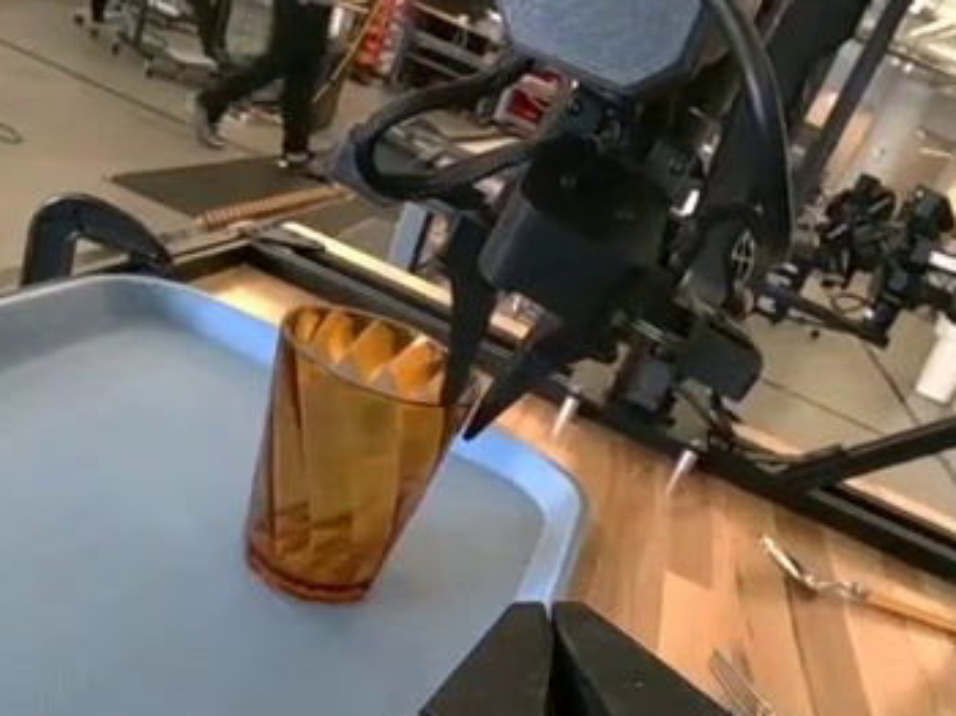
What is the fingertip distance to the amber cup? 10.0 in, roughly.
